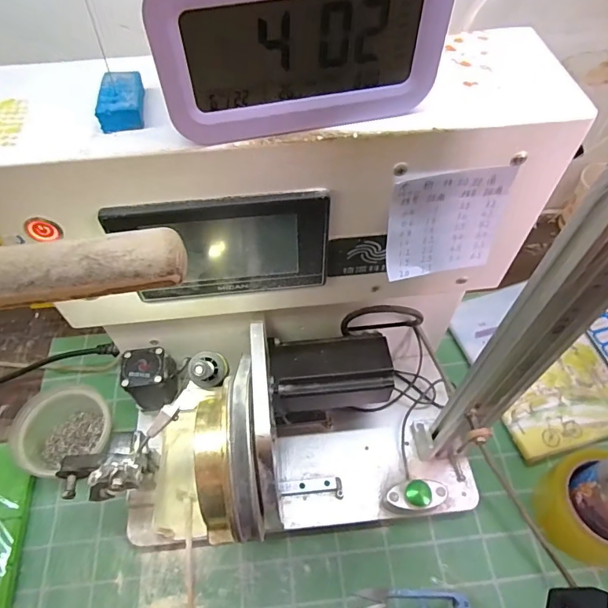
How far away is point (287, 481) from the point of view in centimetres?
44.6

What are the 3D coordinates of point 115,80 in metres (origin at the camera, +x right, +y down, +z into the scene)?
(-0.104, -0.123, 0.249)

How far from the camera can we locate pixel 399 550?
429 mm

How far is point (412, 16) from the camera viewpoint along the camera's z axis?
0.214 metres

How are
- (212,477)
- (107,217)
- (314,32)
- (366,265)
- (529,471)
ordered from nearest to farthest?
(314,32), (107,217), (212,477), (366,265), (529,471)

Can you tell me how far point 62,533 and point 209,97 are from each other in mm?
454

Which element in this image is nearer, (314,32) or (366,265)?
(314,32)

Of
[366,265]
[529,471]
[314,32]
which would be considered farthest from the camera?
[529,471]

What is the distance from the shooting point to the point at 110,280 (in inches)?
6.90

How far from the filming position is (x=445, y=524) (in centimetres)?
44.1

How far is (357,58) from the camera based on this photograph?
0.733 feet

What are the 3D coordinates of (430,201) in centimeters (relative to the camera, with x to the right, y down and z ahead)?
(7.9, -6.4, 28.5)

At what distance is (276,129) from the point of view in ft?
0.795

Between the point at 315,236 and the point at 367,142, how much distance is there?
0.068 metres

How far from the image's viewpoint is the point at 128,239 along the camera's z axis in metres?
0.182

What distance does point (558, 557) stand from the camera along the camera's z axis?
41.7cm

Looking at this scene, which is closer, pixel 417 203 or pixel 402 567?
pixel 417 203

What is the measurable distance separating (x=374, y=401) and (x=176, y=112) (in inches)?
14.39

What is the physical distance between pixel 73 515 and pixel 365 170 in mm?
452

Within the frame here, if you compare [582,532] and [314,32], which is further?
[582,532]

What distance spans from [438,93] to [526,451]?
0.380 meters

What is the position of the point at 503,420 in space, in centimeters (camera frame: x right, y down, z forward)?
(22.1, 13.0, 49.2)

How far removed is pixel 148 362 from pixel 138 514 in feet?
0.506
